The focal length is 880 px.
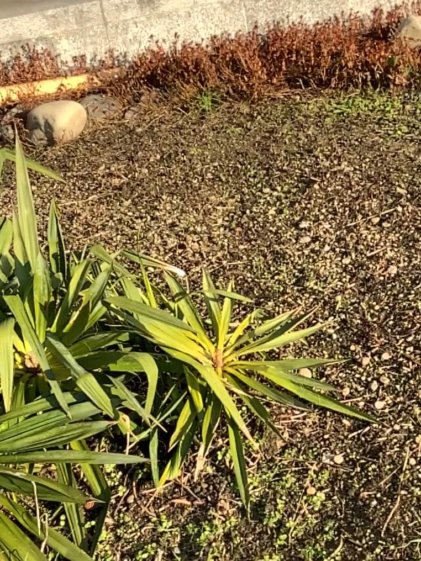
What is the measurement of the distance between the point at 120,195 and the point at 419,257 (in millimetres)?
1504

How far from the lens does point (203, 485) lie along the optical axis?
2069 millimetres

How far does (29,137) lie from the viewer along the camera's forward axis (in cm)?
487

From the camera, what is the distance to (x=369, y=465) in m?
2.02

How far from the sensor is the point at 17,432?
6.78 ft

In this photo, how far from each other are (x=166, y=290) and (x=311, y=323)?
0.45 m

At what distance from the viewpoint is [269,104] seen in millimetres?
4927

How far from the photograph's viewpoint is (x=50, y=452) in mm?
2100

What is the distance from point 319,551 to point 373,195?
2.00 meters

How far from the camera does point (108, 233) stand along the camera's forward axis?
3576mm

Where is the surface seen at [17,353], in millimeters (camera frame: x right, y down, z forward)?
(-474, 180, 2188)

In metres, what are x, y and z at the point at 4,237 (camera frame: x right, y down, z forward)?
(-0.53, -0.11, 2.35)

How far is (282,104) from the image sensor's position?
490 centimetres

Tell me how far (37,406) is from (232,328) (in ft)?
1.82

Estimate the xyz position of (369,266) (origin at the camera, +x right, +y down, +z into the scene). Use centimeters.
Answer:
(54, -5, 296)

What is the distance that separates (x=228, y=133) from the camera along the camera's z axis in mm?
4545
